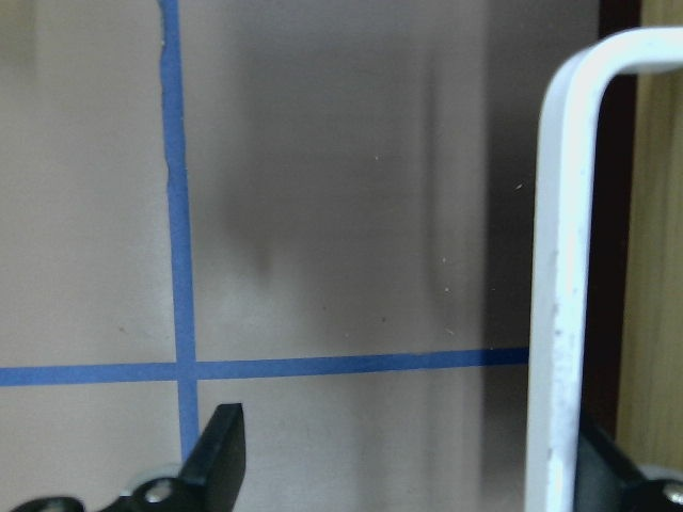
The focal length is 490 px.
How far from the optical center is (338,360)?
0.895 ft

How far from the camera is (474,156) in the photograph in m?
0.27

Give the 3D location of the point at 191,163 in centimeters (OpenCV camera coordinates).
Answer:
(-7.6, -4.7, 24.7)

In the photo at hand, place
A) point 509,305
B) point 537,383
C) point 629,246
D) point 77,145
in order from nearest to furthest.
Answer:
point 537,383
point 629,246
point 77,145
point 509,305

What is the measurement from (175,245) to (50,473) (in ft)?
0.45

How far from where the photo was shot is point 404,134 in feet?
0.85

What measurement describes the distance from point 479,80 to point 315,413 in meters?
0.20

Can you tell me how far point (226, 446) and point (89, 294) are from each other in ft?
0.52

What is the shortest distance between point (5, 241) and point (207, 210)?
0.319 ft

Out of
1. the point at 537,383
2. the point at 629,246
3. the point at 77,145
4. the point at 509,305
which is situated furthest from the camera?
the point at 509,305

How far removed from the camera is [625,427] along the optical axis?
168 mm

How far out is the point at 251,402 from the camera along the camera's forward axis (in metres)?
0.27

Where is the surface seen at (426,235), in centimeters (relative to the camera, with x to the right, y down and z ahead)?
(4.5, -1.2, 27.0)

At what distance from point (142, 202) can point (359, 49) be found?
0.13 meters

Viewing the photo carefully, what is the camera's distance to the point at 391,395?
28.0cm

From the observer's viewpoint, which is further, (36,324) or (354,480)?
(354,480)

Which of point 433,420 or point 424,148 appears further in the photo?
point 433,420

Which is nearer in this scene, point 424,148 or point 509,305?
point 424,148

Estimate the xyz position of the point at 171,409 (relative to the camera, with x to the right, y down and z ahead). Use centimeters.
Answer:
(-9.2, 8.1, 26.4)

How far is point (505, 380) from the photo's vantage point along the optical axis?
28.9cm

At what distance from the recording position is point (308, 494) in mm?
282

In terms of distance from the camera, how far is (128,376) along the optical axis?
25.8 centimetres

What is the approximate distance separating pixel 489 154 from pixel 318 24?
11.2 cm
